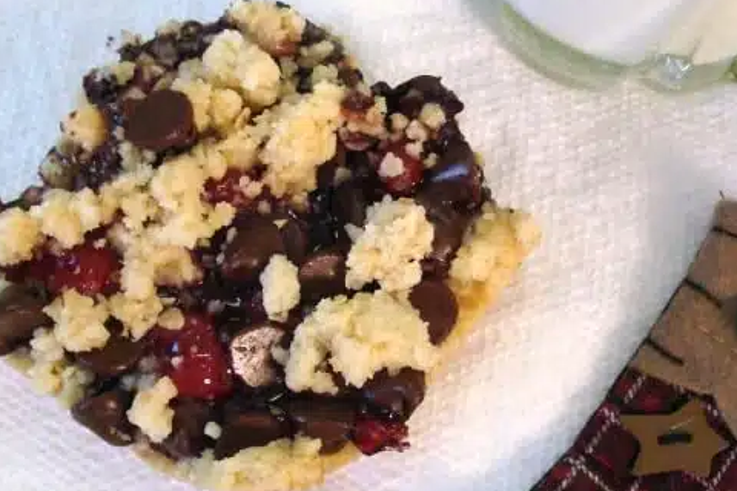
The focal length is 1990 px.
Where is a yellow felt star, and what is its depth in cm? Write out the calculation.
Location: (674, 441)
Edge pixels: (630, 433), (725, 442)
Size in pixels = sqrt((725 - 630)^2 + (442 - 433)^2) = 95 px
Actual size: about 1.4 cm
Depth = focal length * actual size / size in pixels = 1990 * 1.4 / 95 = 29.3 cm
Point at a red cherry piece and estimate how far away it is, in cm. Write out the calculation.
Location: (194, 358)
Edge pixels: (175, 329), (218, 398)
Size in pixels = sqrt((218 - 175)^2 + (398 - 329)^2) = 81 px
Actual size: about 1.1 cm
Depth = focal length * actual size / size in pixels = 1990 * 1.1 / 81 = 27.0 cm
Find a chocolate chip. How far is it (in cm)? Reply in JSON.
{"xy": [9, 321], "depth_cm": 27.2}
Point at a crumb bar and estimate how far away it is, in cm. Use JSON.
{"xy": [244, 253], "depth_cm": 27.0}
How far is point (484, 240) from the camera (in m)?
0.280
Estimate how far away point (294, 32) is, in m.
0.286
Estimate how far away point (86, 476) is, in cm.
29.3
